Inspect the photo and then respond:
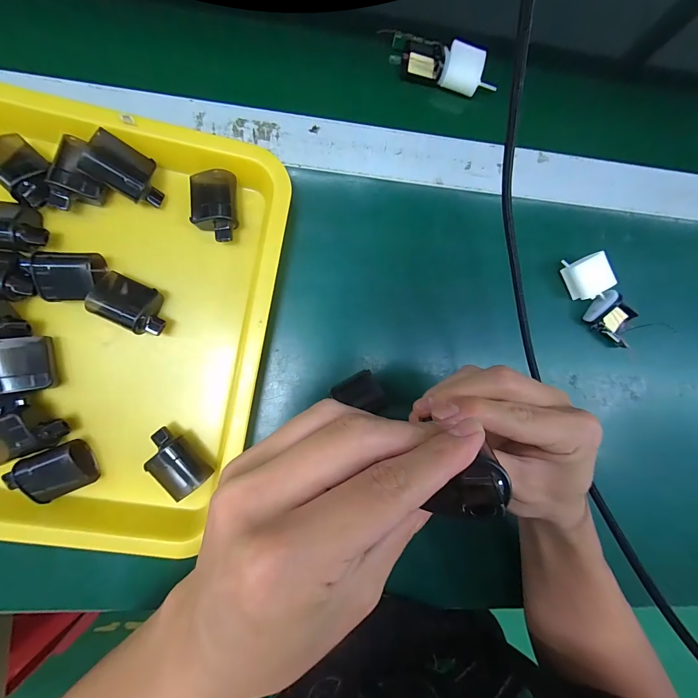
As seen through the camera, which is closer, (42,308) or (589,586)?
(589,586)

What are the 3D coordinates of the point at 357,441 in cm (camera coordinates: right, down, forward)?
(0.3, 3.3, 11.6)

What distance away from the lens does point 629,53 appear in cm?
63.9

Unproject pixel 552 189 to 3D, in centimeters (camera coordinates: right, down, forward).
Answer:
(20.5, -16.1, 32.9)

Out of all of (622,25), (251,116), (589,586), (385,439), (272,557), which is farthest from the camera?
(622,25)

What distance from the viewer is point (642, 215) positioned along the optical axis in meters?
0.335

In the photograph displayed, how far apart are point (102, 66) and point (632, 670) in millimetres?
734

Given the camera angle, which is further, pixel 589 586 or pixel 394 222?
pixel 394 222

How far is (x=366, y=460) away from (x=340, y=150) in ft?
0.953

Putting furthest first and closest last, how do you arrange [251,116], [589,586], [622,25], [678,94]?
[622,25] > [678,94] > [251,116] > [589,586]

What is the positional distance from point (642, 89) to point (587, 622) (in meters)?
0.741

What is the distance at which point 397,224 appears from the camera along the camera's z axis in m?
0.306

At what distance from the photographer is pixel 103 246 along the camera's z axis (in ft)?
0.908

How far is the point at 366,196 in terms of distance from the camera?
0.304m

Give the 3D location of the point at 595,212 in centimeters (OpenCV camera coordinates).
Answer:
(24.3, -13.4, 32.2)

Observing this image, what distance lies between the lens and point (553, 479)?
17.8cm

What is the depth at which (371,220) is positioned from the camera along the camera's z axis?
0.306 metres

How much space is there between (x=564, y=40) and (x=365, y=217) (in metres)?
0.786

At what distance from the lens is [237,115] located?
0.966ft

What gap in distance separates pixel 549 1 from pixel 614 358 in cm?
81.2

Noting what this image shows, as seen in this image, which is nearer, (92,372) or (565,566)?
(565,566)

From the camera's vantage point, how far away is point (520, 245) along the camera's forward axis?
33.1cm

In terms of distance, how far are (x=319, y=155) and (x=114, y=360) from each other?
0.254m
